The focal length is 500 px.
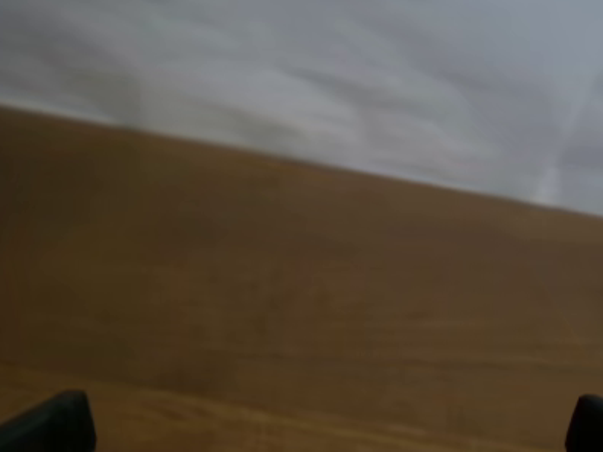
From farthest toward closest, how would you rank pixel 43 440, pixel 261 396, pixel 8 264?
pixel 8 264, pixel 261 396, pixel 43 440

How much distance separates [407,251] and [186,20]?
1.170 feet

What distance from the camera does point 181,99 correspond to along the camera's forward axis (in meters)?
0.620

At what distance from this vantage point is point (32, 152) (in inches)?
21.84

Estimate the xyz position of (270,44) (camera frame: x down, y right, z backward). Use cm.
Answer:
(-20.7, -3.5, -57.5)

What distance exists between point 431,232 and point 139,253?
303 mm

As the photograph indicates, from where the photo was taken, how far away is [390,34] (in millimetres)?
555

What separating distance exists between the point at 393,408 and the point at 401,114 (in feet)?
1.269

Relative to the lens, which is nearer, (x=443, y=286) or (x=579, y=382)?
(x=579, y=382)

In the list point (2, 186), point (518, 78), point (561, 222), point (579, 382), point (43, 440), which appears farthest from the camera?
point (561, 222)

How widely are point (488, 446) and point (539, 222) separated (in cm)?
36.9

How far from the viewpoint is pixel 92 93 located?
0.624 metres

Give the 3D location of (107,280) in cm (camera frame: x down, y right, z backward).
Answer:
(4.3, -15.1, -39.2)

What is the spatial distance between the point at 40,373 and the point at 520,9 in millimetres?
558

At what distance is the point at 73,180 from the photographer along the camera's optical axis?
1.701 ft

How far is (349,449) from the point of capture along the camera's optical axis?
0.293 m

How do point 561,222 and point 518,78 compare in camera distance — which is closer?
point 518,78

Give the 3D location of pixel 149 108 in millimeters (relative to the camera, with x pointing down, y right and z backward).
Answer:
(-146, -188, -630)

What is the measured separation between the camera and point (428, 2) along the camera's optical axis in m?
0.534

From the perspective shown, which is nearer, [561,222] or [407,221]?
[407,221]

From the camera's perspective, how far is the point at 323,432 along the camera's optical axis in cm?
30.0

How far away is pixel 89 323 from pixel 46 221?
14.4 cm

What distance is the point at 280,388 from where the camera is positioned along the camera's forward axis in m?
0.325
